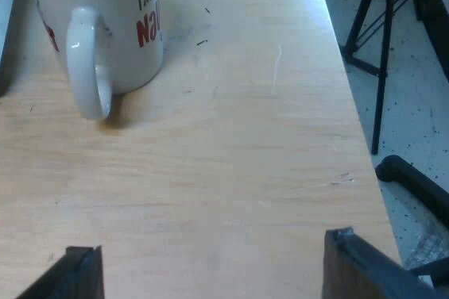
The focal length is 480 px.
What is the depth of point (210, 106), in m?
0.362
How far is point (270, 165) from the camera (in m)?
0.336
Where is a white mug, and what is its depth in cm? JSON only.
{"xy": [98, 9], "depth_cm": 29.4}
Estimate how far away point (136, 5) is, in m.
0.307
